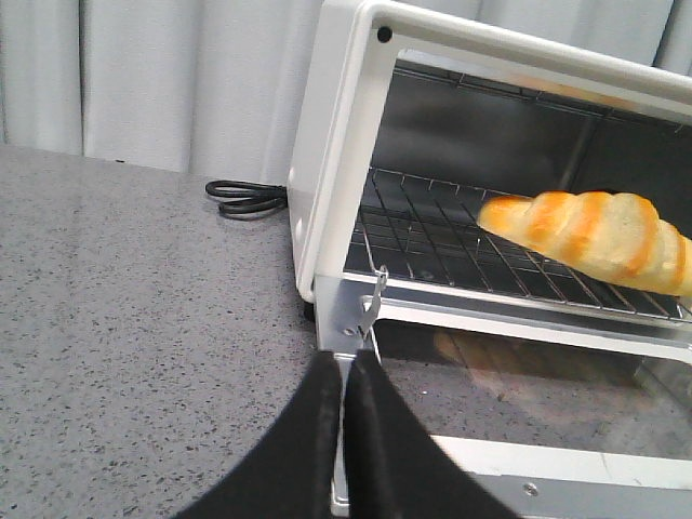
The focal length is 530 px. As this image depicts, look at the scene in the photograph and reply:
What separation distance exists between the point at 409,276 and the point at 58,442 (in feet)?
0.78

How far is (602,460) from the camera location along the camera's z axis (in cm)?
24.4

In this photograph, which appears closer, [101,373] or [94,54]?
[101,373]

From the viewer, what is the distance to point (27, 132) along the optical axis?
1.797ft

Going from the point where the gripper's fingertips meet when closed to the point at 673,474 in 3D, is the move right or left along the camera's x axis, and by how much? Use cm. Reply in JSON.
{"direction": "right", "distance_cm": 14.9}

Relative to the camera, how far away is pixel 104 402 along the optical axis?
0.848 ft

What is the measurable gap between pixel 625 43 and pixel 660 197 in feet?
0.81

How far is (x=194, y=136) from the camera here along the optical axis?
1.894ft

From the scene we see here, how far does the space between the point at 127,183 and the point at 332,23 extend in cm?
26.9

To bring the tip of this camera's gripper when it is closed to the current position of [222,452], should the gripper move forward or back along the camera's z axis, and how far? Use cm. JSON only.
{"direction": "forward", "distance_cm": 12.9}

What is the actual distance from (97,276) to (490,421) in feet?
0.87

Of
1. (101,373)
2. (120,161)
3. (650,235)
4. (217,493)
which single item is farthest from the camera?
(120,161)

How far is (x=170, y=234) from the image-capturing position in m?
0.44

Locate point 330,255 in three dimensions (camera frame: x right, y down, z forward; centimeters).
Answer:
(-1.0, 1.1, 32.8)

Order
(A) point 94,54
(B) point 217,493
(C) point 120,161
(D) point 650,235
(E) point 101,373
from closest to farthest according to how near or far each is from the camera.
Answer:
(B) point 217,493, (E) point 101,373, (D) point 650,235, (A) point 94,54, (C) point 120,161

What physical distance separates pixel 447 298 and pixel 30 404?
23.5cm

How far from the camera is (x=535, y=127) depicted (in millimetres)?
495

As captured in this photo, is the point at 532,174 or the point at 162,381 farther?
the point at 532,174

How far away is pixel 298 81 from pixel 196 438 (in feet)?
1.32

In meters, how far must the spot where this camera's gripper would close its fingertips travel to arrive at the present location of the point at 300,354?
0.21

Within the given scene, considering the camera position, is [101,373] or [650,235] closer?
[101,373]

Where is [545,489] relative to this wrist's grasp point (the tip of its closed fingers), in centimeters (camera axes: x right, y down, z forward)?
(8.1, 6.9, 10.3)

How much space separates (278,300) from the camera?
0.38 metres

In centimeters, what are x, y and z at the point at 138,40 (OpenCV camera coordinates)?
(-20.2, -19.2, 52.3)

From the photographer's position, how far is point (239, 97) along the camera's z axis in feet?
1.86

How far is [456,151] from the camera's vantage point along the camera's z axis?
520 mm

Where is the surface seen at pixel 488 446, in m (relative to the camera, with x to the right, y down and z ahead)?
(0.062, 0.092, 0.237)
